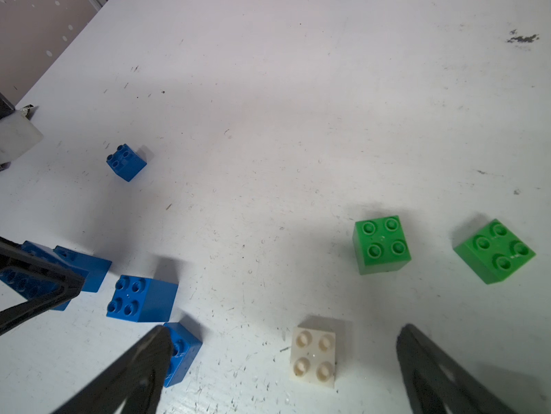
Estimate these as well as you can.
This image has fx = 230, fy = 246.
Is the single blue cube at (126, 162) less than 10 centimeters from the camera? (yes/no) no
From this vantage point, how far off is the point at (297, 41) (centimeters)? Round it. 34 centimeters
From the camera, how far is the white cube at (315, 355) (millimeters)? 164 millimeters
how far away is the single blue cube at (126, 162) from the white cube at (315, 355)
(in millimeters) 287 millimeters
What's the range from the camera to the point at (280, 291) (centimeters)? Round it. 21 centimeters
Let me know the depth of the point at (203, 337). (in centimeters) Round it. 21 centimeters
